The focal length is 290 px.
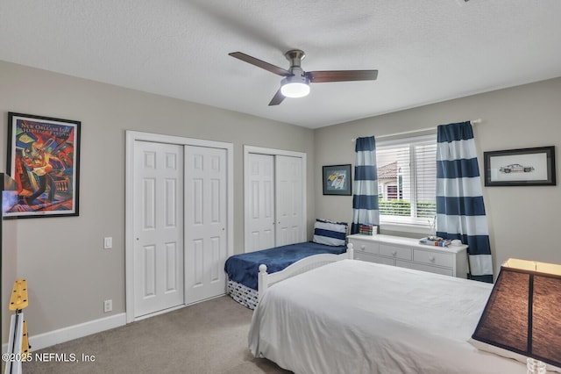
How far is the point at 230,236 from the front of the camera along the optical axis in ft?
13.4

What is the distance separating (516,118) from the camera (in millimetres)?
3184

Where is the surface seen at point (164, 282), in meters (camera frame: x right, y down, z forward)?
(-1.38, 1.13, 3.48)

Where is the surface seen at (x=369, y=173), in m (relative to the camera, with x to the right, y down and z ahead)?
(1.34, -0.20, 4.40)

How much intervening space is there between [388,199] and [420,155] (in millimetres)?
763

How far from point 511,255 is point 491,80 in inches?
74.8

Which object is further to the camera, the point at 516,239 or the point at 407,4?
the point at 516,239

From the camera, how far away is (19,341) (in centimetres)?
188

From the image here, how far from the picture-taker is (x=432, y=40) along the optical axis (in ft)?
7.46

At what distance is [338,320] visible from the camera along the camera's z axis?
1.91m

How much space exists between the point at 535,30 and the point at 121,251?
163 inches

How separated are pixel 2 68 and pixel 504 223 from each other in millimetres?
5168

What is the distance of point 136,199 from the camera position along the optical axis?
3.27m

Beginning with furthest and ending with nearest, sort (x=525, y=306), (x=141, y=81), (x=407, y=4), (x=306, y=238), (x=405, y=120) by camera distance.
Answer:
1. (x=306, y=238)
2. (x=405, y=120)
3. (x=141, y=81)
4. (x=407, y=4)
5. (x=525, y=306)

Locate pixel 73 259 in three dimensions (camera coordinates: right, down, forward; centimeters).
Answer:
(-203, 71, 288)

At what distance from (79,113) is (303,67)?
2.26 m

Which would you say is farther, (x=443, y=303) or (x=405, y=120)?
(x=405, y=120)

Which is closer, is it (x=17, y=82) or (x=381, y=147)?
(x=17, y=82)

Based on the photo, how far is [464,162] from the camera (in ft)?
11.4

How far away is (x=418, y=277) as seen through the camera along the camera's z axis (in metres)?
2.56

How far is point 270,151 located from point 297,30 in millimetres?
2547

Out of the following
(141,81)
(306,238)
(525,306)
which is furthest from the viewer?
(306,238)

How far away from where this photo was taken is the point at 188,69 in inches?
109
